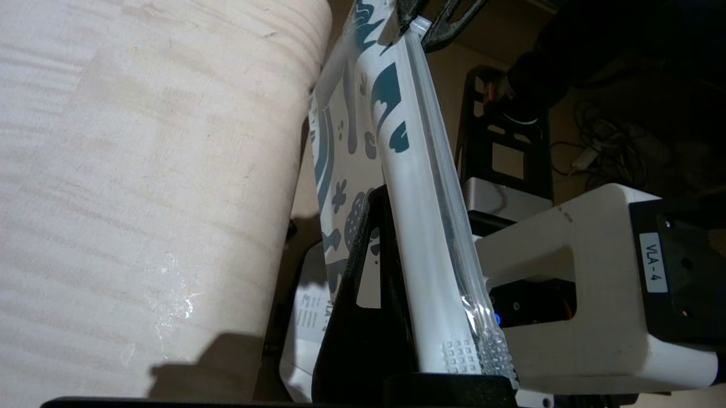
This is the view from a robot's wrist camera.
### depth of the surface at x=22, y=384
15.4 cm.

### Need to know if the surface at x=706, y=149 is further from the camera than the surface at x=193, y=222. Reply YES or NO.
YES.

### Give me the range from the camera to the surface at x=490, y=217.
50.3 cm.

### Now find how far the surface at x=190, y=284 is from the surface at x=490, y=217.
41.1 cm.

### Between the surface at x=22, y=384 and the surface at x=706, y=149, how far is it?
258.5 cm.

